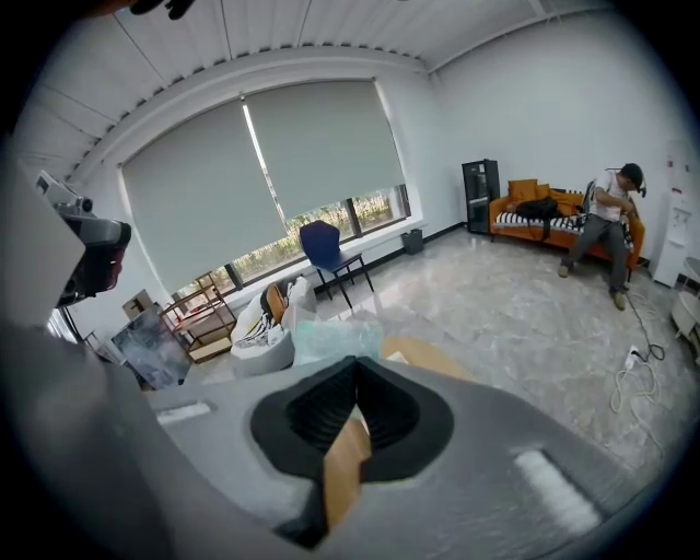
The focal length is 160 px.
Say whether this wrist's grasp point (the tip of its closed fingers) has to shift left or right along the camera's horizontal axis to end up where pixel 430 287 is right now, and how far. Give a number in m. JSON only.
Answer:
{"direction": "right", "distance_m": 0.740}

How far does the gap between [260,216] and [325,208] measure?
815 millimetres

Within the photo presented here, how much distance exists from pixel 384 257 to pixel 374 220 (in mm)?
643

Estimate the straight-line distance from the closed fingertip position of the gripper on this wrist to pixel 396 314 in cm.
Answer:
130.9

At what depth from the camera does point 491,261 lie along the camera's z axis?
151.4cm

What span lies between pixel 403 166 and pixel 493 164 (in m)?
1.37

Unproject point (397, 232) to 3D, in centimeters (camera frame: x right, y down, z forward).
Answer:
(60.6, -59.0, 224.6)

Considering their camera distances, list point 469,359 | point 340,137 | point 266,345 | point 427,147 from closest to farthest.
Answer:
point 469,359 → point 266,345 → point 340,137 → point 427,147

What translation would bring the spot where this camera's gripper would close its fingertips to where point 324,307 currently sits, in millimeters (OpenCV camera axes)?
(-323, 314, 1656)

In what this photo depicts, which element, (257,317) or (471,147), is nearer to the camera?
(257,317)

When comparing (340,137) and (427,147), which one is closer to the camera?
(340,137)

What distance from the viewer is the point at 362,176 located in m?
2.01

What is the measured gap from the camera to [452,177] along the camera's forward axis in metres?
2.37

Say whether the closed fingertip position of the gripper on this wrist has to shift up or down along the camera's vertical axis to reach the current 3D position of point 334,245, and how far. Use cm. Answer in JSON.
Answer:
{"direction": "up", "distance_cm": 37.1}

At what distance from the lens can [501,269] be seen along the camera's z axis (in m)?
1.34

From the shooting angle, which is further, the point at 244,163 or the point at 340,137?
the point at 340,137

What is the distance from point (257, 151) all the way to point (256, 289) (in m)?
1.59

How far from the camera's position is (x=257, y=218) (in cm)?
168.5

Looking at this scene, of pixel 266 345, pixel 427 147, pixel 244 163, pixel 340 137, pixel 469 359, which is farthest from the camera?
pixel 427 147

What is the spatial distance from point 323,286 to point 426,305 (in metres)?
1.25

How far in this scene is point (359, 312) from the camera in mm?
1516

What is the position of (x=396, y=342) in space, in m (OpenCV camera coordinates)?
(0.143, 0.235, 0.532)

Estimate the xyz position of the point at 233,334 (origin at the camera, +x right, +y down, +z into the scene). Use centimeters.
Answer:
(-115.1, 57.0, 131.6)

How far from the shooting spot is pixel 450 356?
85.4 cm

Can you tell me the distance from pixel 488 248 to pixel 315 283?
225.6 cm

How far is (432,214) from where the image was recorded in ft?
7.91

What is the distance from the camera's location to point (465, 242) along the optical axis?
2.13m
